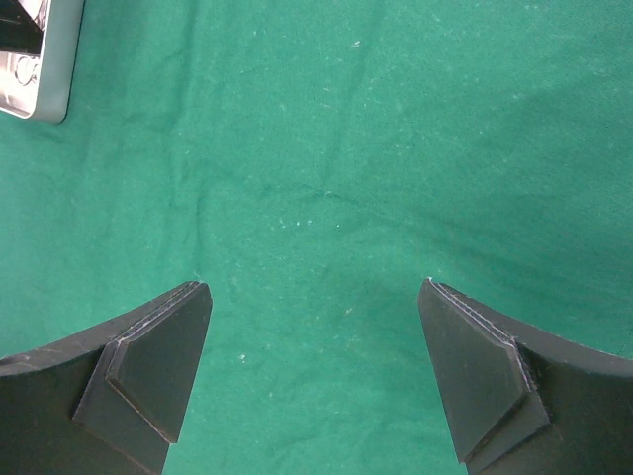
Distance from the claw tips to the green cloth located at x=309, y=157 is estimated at 14 cm.
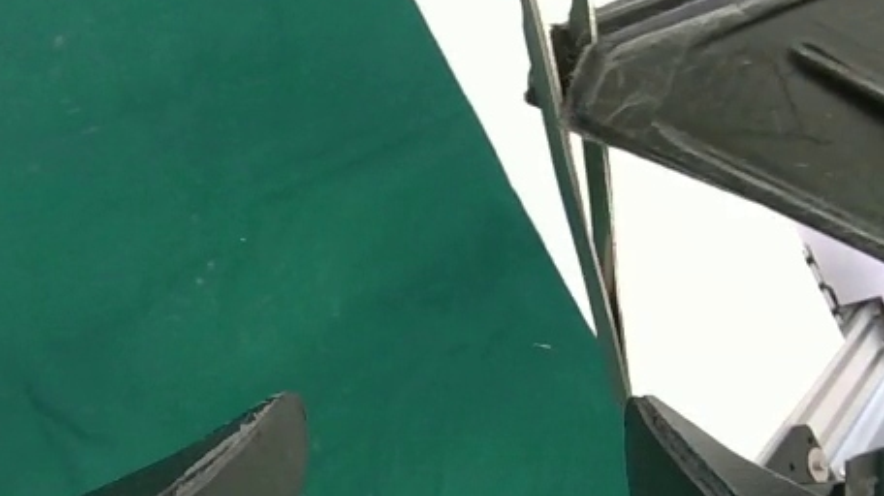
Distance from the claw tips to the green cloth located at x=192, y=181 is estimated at 28 cm.
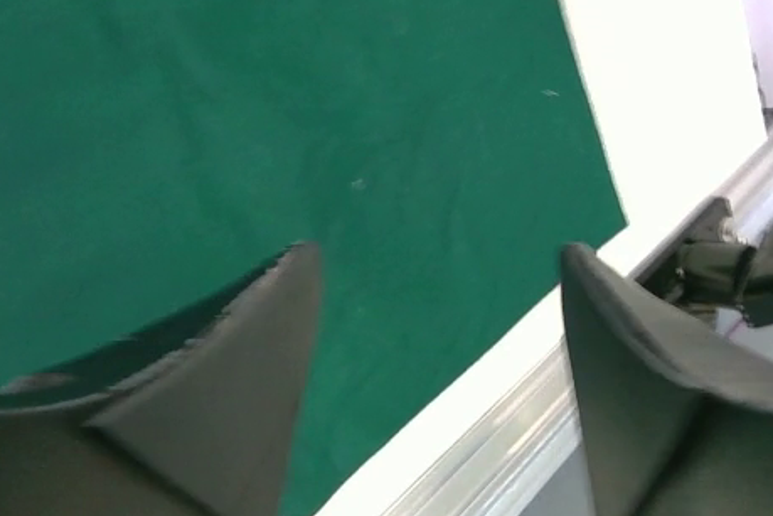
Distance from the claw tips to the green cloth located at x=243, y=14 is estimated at 24 cm.
